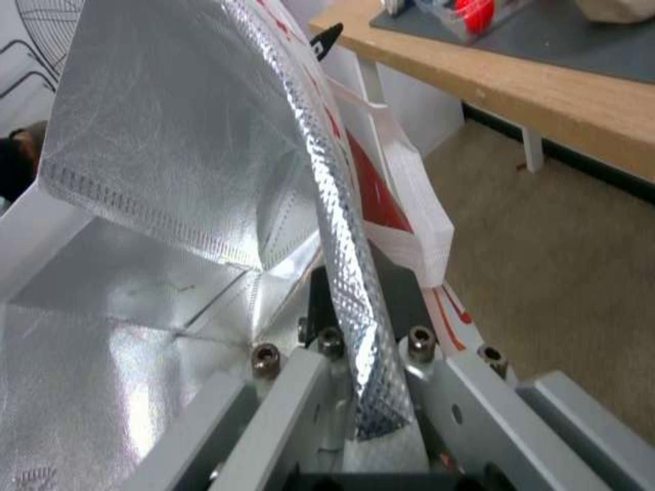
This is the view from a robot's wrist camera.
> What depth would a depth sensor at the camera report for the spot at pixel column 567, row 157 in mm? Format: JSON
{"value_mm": 1111}
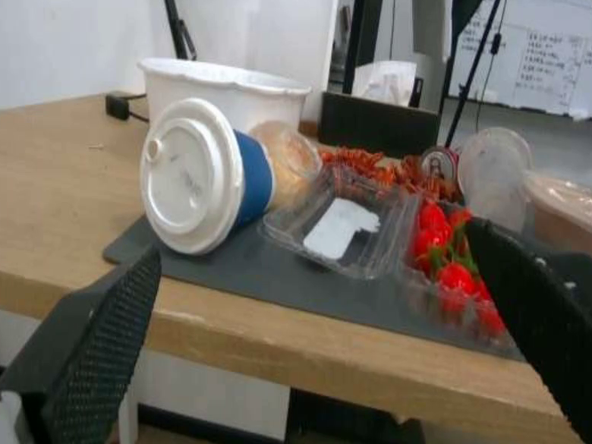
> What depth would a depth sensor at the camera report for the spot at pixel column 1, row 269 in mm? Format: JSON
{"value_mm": 216}
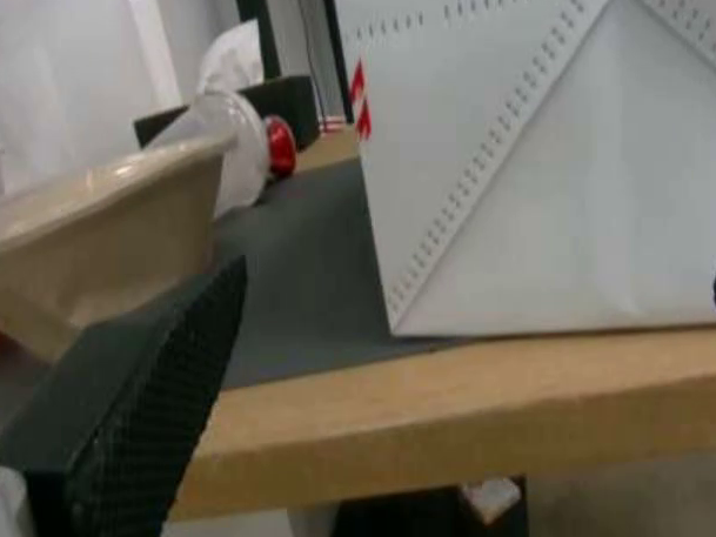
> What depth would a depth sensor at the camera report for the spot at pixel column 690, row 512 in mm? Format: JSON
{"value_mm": 1050}
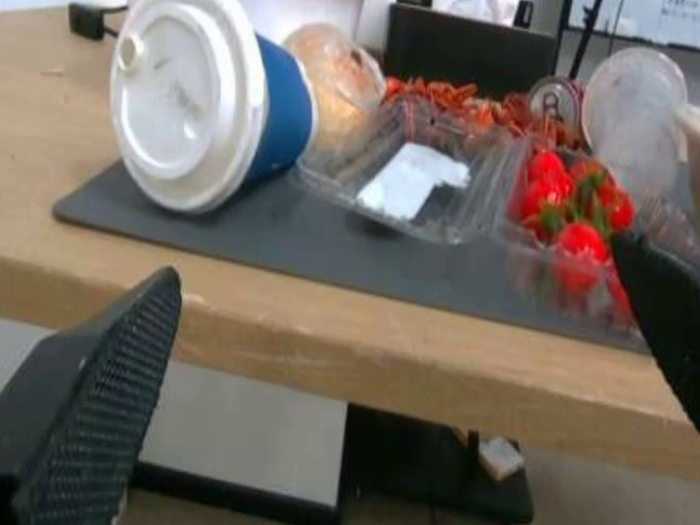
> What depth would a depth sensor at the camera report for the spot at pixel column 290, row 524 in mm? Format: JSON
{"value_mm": 1060}
